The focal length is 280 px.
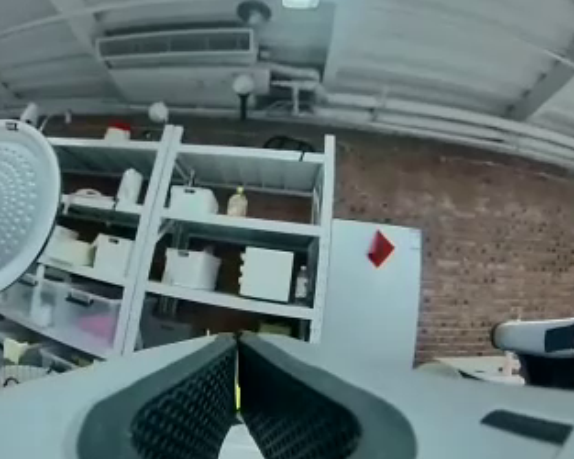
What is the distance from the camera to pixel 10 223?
25.1cm

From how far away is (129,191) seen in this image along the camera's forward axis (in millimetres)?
1558

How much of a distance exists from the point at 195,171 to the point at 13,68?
268.3 centimetres

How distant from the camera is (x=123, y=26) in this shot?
1607mm

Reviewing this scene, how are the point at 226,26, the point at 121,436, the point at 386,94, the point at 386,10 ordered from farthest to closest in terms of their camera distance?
1. the point at 386,94
2. the point at 226,26
3. the point at 386,10
4. the point at 121,436

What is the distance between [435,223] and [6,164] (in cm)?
255.1

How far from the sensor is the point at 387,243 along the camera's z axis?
1.520m

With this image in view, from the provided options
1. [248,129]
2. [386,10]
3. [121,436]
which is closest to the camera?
[121,436]

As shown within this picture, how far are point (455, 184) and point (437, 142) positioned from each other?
16.47 inches

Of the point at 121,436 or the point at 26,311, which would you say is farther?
the point at 26,311

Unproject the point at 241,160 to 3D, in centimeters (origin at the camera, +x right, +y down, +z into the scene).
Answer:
(-27.2, -42.0, 163.9)

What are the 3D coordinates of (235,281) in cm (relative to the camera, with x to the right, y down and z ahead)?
(-36.2, 38.5, 198.3)

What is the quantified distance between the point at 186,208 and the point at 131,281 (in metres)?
0.511

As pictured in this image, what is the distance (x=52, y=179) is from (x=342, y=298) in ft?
4.495

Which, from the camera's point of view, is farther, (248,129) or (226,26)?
(248,129)

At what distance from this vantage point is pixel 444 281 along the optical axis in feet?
7.017

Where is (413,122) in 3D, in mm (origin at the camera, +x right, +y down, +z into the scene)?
(1046, -834, 2109)

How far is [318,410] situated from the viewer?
0.266 ft

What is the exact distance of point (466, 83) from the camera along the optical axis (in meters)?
2.099

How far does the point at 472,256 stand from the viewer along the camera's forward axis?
2194 millimetres

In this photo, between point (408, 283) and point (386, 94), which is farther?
point (386, 94)

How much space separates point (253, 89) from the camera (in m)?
1.922

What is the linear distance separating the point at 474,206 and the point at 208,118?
2.479 m
